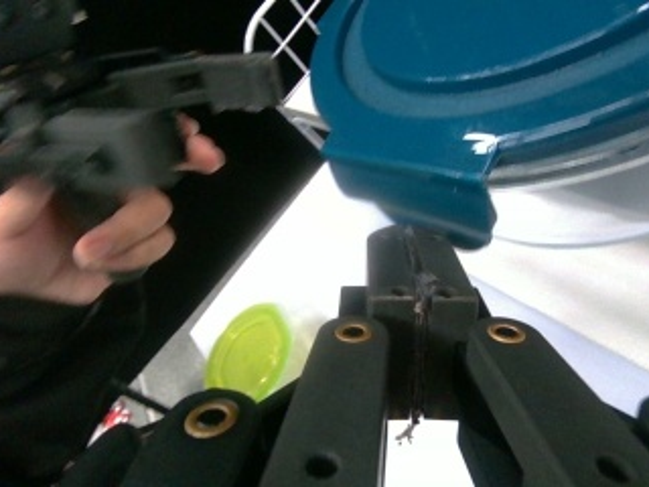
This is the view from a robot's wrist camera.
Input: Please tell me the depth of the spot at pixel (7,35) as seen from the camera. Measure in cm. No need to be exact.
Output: 18 cm.
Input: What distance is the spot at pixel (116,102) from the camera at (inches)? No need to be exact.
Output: 8 in.
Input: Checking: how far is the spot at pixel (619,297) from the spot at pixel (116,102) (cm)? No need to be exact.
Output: 32 cm.
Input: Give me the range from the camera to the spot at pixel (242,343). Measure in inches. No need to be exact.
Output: 17 in.
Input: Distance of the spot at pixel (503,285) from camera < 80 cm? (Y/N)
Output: Y.
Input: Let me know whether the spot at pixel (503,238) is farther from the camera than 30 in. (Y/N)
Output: N.
